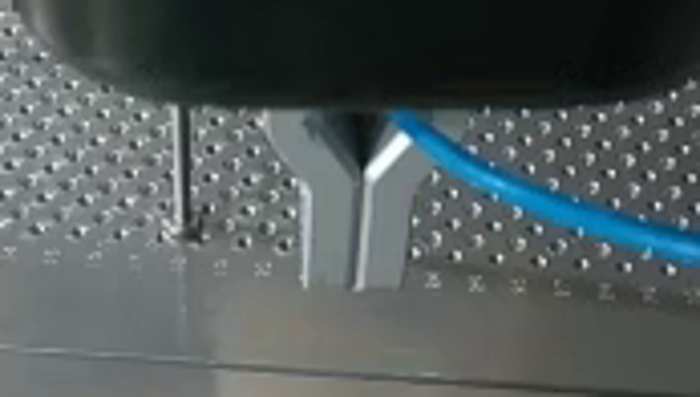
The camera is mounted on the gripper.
Checking: how far is pixel 10,135 from my camera right now? Reply in plain English.
The estimated depth of pixel 10,135 from the camera is 62.0 cm.

Checking: how far is pixel 151,338 from my camera right now? Reply in plain English.
The estimated depth of pixel 151,338 from the camera is 54.8 cm.

Checking: how far is pixel 422,354 from my camera right now? Reply in plain English.
The estimated depth of pixel 422,354 from the camera is 55.4 cm.

Checking: how far is pixel 584,123 from my camera right now? Reply in plain English.
The estimated depth of pixel 584,123 from the camera is 65.8 cm.

Checking: how far is pixel 515,297 from my camera right now? Reply in plain English.
The estimated depth of pixel 515,297 from the camera is 57.9 cm.

Checking: how far is pixel 167,281 from my camera right now? Reply in plain English.
The estimated depth of pixel 167,281 from the camera is 57.0 cm.

